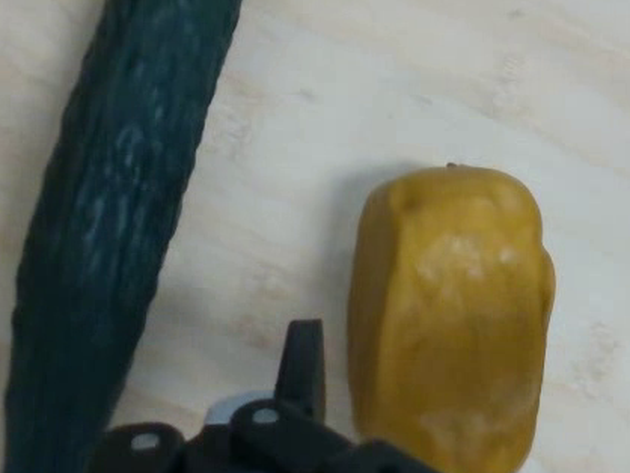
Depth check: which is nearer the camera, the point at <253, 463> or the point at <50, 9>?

From the camera's viewpoint, the closer of the point at <253, 463> and the point at <50, 9> is the point at <253, 463>.

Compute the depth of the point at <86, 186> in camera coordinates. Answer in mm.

The depth of the point at <86, 186> is 231 millimetres.

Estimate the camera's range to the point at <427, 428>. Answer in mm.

The range from the camera to the point at <427, 428> is 231 millimetres.

